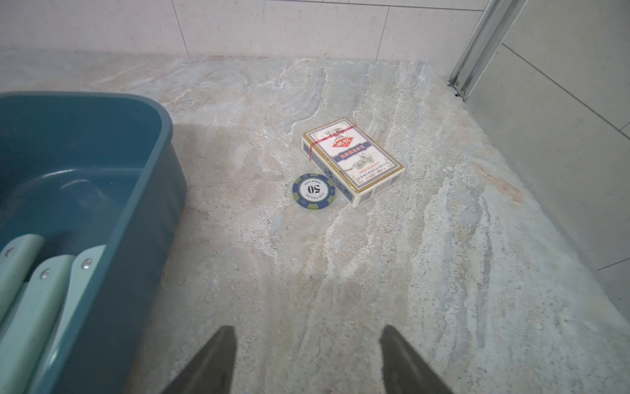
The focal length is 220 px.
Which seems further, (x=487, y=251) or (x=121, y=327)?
(x=487, y=251)

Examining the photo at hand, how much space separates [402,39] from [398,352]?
0.430 meters

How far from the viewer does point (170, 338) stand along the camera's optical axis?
0.139m

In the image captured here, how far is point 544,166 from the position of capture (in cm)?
27.1

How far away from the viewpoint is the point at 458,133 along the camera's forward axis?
0.274 meters

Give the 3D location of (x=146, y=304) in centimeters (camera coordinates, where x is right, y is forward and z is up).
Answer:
(-10.1, 13.9, -5.8)

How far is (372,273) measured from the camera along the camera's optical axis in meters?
0.168

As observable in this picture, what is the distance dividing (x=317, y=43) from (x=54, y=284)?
0.407 metres

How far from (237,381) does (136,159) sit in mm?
192

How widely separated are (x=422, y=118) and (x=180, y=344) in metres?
0.331

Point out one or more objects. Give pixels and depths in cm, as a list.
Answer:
- poker chip (314, 190): 20.7 cm
- card pack (352, 160): 20.9 cm
- teal box (166, 136): 14.7 cm

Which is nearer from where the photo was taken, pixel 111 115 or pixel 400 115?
pixel 111 115

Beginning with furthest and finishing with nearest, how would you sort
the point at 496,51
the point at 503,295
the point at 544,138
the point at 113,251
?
the point at 496,51 → the point at 544,138 → the point at 503,295 → the point at 113,251

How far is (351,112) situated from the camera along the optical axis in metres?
0.287

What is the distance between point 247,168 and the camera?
0.222m

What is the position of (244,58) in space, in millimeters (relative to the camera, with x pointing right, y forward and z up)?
(-102, 363, 226)

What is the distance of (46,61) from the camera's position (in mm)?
335

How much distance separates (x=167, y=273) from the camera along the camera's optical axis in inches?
6.36
